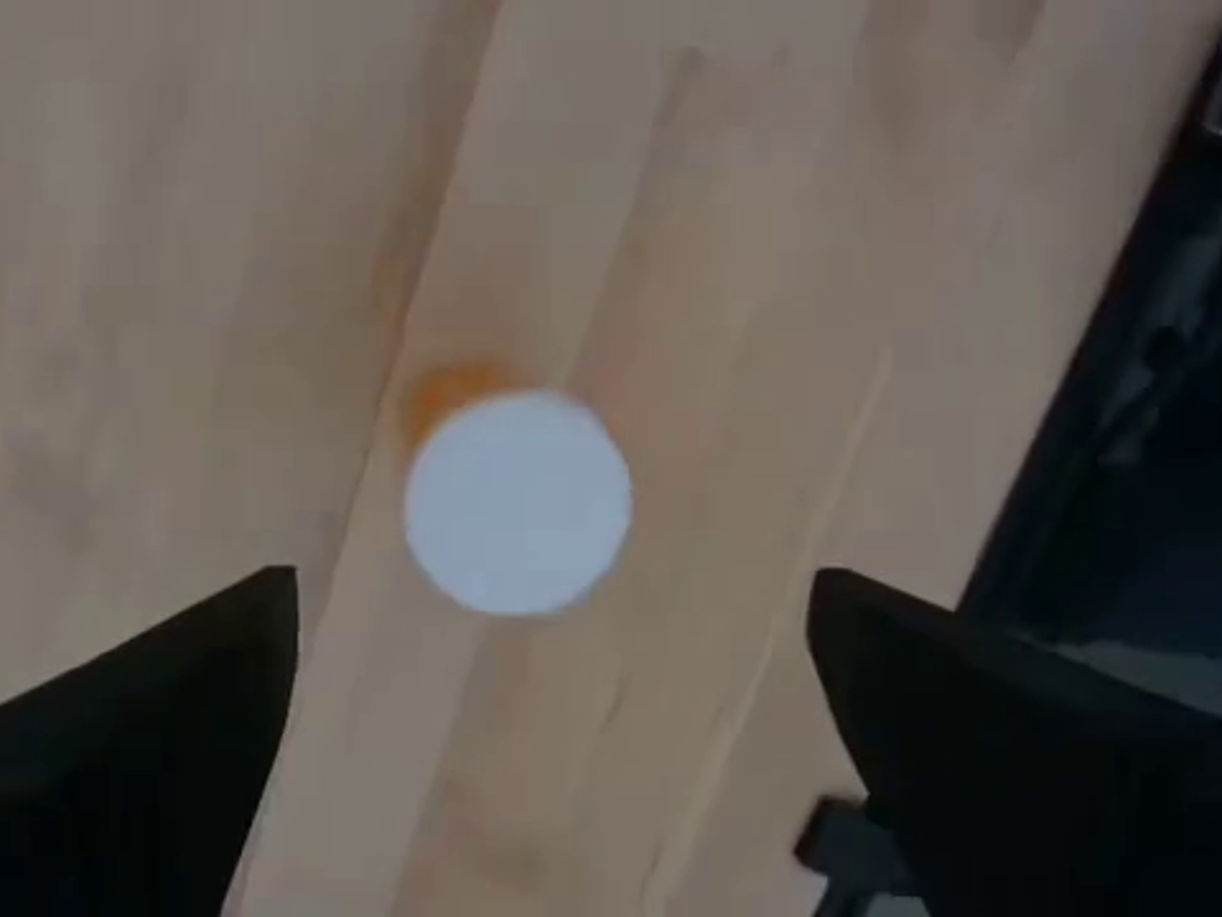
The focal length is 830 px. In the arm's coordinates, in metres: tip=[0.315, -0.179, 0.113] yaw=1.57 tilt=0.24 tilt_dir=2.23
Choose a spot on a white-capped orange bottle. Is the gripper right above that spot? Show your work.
White-capped orange bottle: pixel (518, 500)
Spot straight below the gripper: (488, 508)
Offset right in the image: about 0.006 m
Offset up in the image: about 0.001 m
Image right, in the arm's axes = (cos(yaw), sin(yaw)) = (cos(1.57), sin(1.57)) = (0.001, 1.000)
Image up, in the arm's axes = (-sin(yaw), cos(yaw)) = (-1.000, 0.001)
Move = offset right * image right + offset up * image up = 0.006 * (0.001, 1.000) + 0.001 * (-1.000, 0.001) = (-0.001, 0.006) m
New position = tip + move = (0.315, -0.179) + (-0.001, 0.006) = (0.314, -0.173) m
Distance to move = sqrt((-0.001)^2 + 0.006^2) = 0.006 m
Lined up (within 0.02 m)? 0.006 < 0.02, so yes
